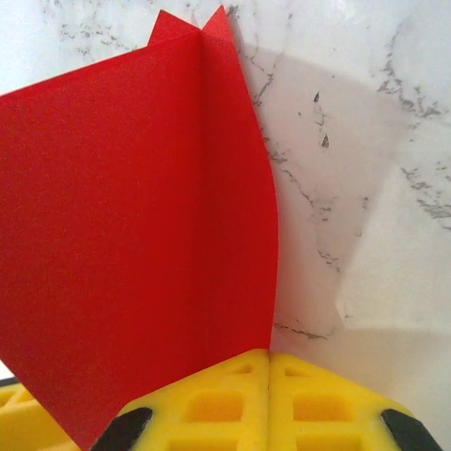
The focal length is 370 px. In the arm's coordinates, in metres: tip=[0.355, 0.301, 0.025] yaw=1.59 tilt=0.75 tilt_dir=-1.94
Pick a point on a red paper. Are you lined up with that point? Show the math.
Red paper: pixel (126, 235)
Going straight down, the gripper lands at: (295, 354)
Gap right in the picture ~ -0.027 m
Gap up in the picture ~ 0.035 m
Picture right, in the arm's axes = (cos(yaw), sin(yaw)) = (cos(1.59), sin(1.59)) = (-0.019, 1.000)
Picture up, in the arm's axes = (-sin(yaw), cos(yaw)) = (-1.000, -0.019)
Move = gap right * picture right + gap up * picture up = -0.027 * (-0.019, 1.000) + 0.035 * (-1.000, -0.019) = (-0.034, -0.028) m
Target = tip + move = (0.355, 0.301) + (-0.034, -0.028) = (0.321, 0.273) m
Distance to move = sqrt((-0.034)**2 + (-0.028)**2) = 0.044 m
Lined up (within 0.02 m)? 0.044 >= 0.02, so no
